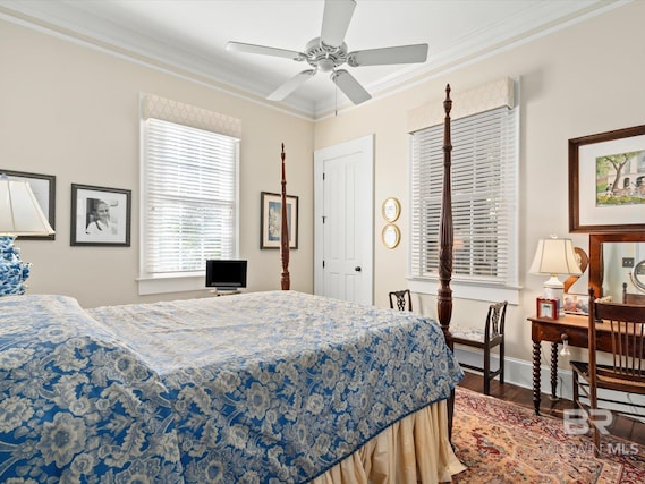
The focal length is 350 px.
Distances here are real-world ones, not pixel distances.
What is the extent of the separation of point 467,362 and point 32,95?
4650 mm

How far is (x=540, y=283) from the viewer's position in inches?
122

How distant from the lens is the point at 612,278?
8.90 ft

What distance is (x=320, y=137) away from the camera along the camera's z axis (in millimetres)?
5110

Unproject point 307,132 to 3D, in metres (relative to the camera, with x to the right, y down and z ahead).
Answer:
(-0.22, -1.60, 5.10)

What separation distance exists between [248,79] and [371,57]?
7.56 feet

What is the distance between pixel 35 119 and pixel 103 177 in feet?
2.16

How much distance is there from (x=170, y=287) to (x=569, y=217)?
3.77 meters

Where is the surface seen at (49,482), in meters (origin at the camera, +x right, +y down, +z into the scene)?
(-0.59, 0.52, 0.75)

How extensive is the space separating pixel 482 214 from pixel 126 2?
371 centimetres

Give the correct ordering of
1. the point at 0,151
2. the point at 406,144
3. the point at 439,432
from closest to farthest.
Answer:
the point at 439,432 < the point at 0,151 < the point at 406,144

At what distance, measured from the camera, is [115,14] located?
3.09m

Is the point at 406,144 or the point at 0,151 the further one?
the point at 406,144

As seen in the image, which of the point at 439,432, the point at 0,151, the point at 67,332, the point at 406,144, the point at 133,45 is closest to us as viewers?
the point at 67,332

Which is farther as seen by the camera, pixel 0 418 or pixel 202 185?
pixel 202 185

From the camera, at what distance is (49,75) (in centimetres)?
296

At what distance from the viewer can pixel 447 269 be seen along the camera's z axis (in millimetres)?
2087

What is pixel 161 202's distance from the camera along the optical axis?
367cm

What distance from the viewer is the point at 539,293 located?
3.10m

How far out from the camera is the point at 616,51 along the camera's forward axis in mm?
2725

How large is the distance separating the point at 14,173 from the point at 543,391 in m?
4.74

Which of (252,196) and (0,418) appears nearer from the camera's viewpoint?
(0,418)

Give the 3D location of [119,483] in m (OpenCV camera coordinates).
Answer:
(-0.48, 0.57, 0.81)
